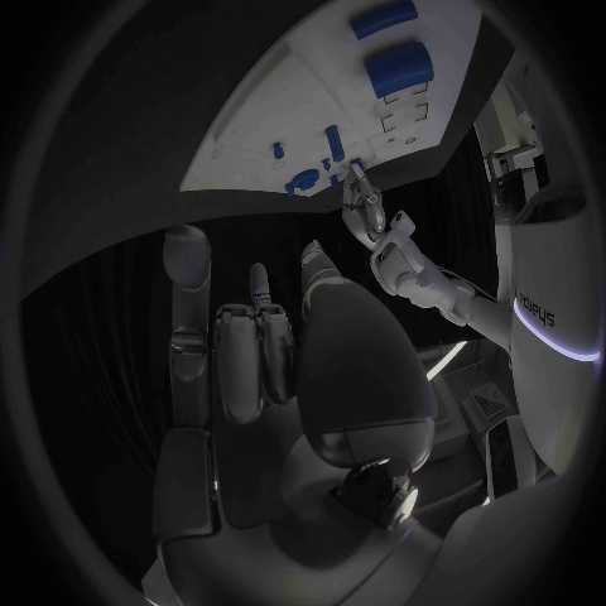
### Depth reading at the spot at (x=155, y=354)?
69.9 centimeters or so.

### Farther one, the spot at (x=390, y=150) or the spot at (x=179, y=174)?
Probably the spot at (x=390, y=150).

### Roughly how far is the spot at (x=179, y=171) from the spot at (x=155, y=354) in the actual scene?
I get 88.7 centimeters.

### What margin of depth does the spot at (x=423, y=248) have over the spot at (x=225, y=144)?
97.3 centimeters farther.

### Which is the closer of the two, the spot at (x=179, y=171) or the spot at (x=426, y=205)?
the spot at (x=179, y=171)

